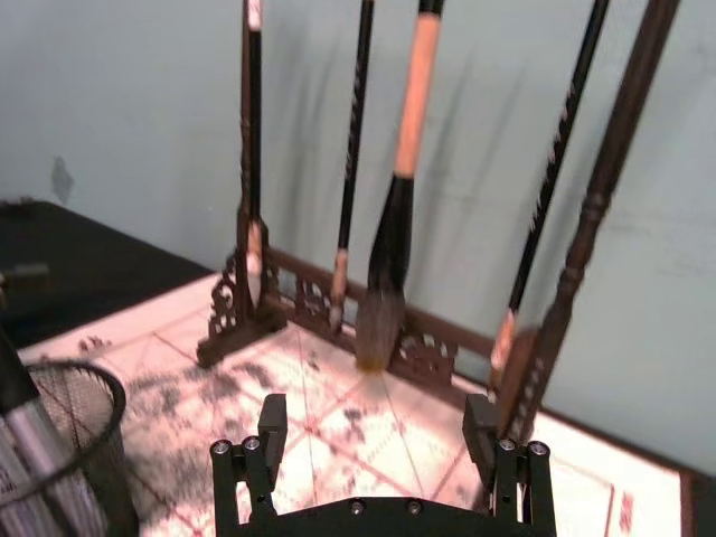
Q1. Not the pixel distance, the real one: how far is point [393, 254] from the holder @ [95, 441] in centimeters? Format: JSON
A1. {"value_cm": 17.9}

Q2. What depth would a depth sensor at the camera report for point [403, 169] in centimeters? Format: JSON
A2. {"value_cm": 25.1}

Q3. Measure the straight-line distance from point [284, 483] to point [403, 169]. Report lengths in centimeters. Format: JSON
A3. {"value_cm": 21.5}

Q4. Would you say point [614, 72] lies more than 60 cm from where the camera is? Format: JSON
A4. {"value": false}

Q5. Find the distance between point [614, 72] and point [480, 489]. Report lengths in centimeters. Format: JSON
A5. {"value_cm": 29.9}

